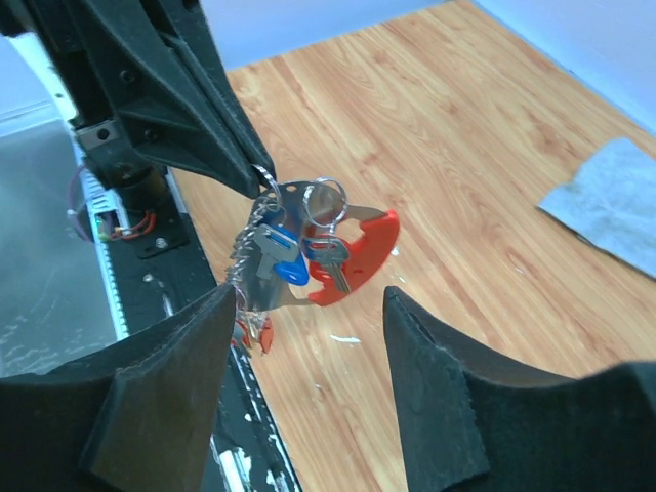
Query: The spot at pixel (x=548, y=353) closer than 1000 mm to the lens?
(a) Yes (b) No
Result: a
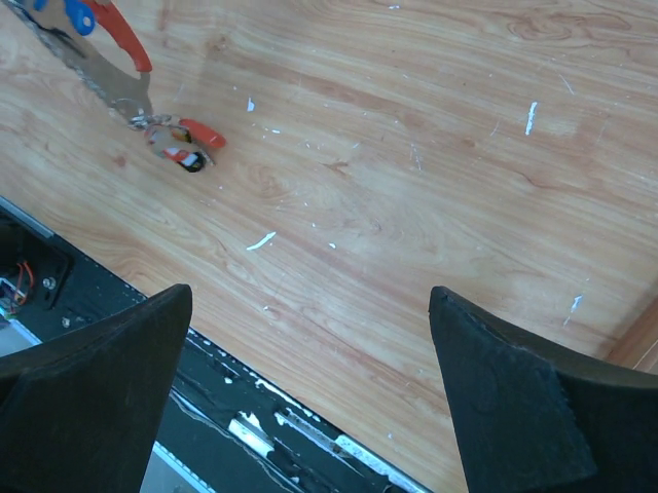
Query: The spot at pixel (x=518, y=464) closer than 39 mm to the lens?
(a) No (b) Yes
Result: a
